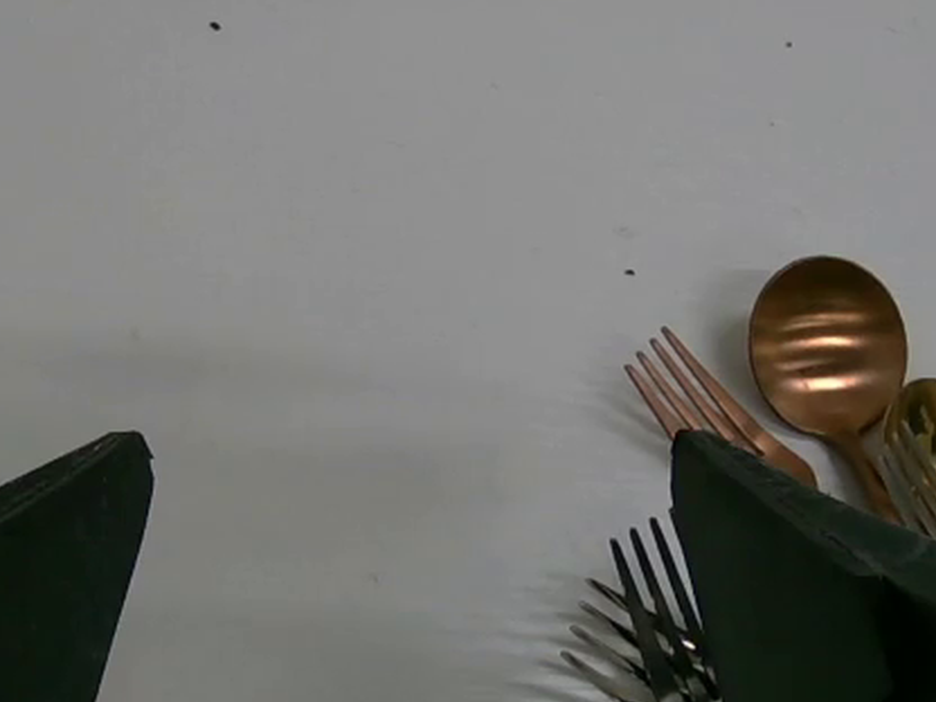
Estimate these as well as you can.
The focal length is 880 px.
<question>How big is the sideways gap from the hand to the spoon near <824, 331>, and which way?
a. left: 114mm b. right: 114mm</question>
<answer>b</answer>
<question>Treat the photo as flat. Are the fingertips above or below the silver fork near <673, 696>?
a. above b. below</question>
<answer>a</answer>
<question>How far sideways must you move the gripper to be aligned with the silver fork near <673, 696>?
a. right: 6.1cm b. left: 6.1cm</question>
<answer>a</answer>
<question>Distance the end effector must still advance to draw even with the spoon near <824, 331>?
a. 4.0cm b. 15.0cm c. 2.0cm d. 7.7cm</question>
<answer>d</answer>
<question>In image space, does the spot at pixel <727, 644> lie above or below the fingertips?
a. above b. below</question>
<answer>b</answer>
